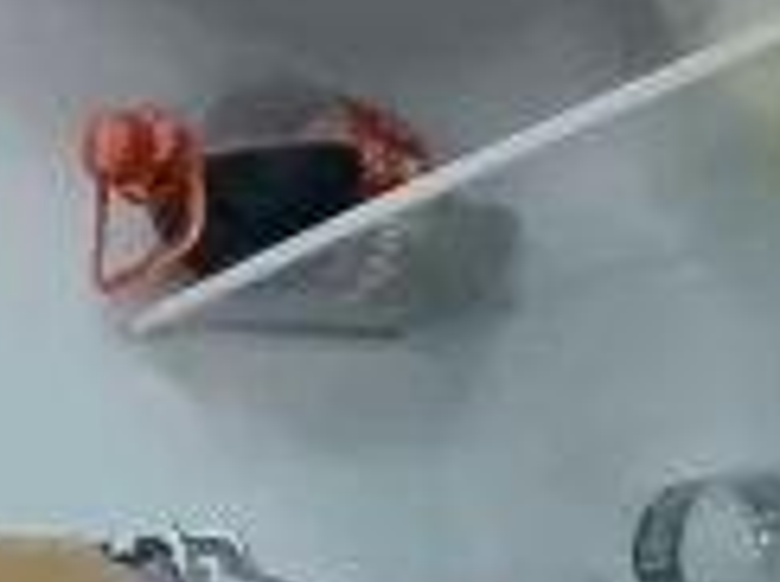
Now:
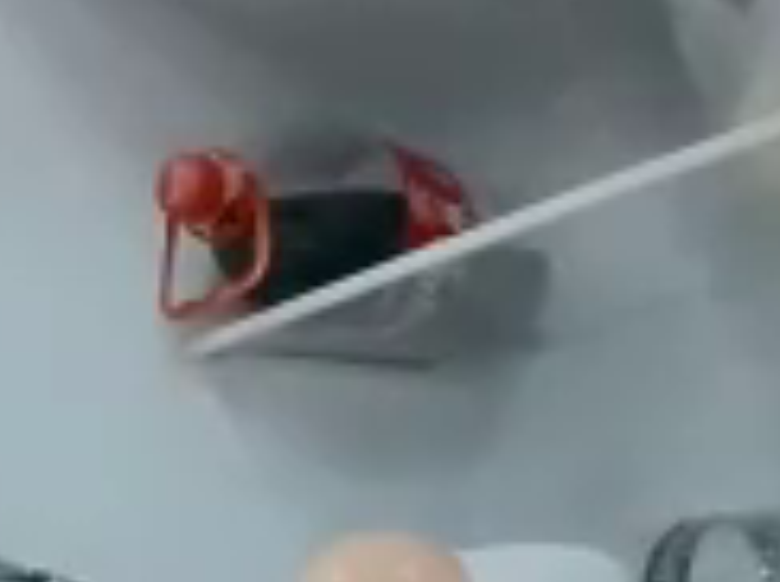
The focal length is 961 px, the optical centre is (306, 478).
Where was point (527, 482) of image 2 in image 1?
[504, 455]
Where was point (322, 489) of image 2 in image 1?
[285, 469]
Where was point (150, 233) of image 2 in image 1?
[78, 200]
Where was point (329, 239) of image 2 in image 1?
[277, 200]
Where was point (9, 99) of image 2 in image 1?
out of view
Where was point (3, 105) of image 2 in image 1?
out of view
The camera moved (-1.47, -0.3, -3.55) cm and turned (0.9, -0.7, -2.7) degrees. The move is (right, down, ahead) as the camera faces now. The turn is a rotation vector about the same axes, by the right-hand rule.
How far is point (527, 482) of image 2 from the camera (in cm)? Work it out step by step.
Same point in image 1: (504, 455)
Lens distortion: small
Without the rotation = (504, 455) rotated by (-0.9, 0.7, 2.7) degrees = (517, 480)
Parallax in x = 517 - 527 = -10 px
Pixels from centre = 517 - 306 = 211 px
Depth = (focal length * move right - pixels from centre * move ahead) / parallax = (961 * (-1.47) - 211 * (-3.55)) / (-10) = (-1412.67 - (-749.05)) / (-10) = -663.62 / (-10) = 66.4 cm
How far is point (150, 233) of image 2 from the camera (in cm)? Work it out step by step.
Same point in image 1: (78, 200)
Lens distortion: too large to triangulate
Depth ≈ 47.1 cm
